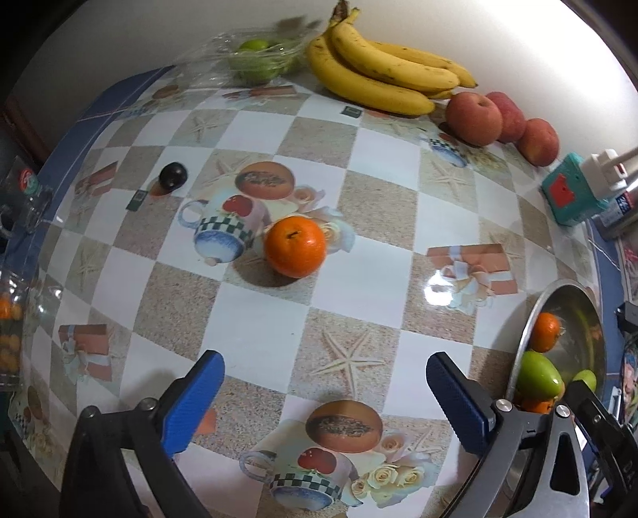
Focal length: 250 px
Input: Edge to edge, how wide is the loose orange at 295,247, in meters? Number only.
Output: 0.041
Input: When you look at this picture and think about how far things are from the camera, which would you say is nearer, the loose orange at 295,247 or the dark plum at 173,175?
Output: loose orange
